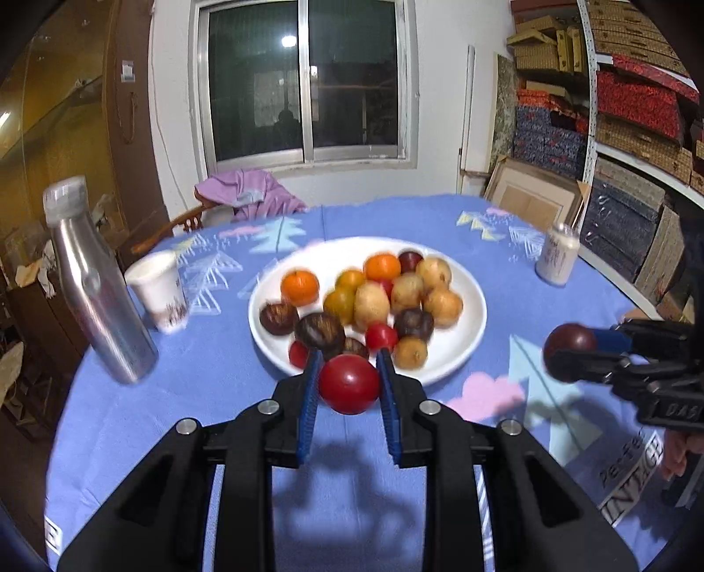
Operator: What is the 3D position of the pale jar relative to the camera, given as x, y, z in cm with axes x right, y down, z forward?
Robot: (32.7, -5.4, 32.5)
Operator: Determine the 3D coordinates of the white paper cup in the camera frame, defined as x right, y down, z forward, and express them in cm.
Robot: (-21.5, -0.1, 25.4)
